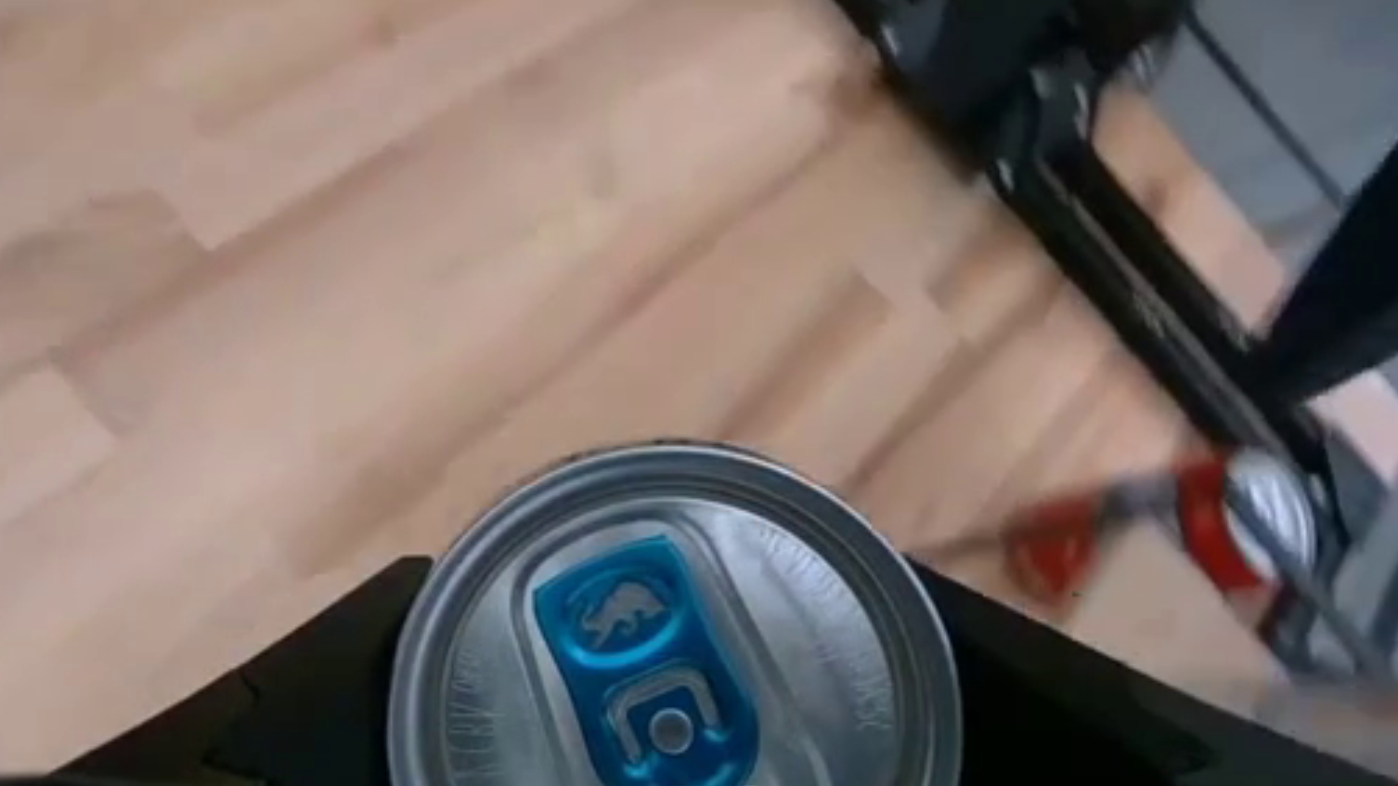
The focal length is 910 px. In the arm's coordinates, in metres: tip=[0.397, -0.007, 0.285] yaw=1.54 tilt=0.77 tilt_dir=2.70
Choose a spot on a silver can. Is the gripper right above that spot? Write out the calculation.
Silver can: at (678, 689)
Where the gripper would land: (661, 587)
Error right in the image ≈ -0.011 m
Error up in the image ≈ -0.013 m
Image right, in the arm's axes = (cos(yaw), sin(yaw)) = (cos(1.54), sin(1.54)) = (0.031, 1.000)
Image up, in the arm's axes = (-sin(yaw), cos(yaw)) = (-1.000, 0.031)
Move = error right * image right + error up * image up = -0.011 * (0.031, 1.000) + (-0.013) * (-1.000, 0.031) = (0.013, -0.011) m
New position = tip + move = (0.397, -0.007) + (0.013, -0.011) = (0.410, -0.018) m
Length of the move = sqrt(0.013^2 + (-0.011)^2) = 0.017 m
Lined up (within 0.02 m)? 0.017 < 0.02, so yes
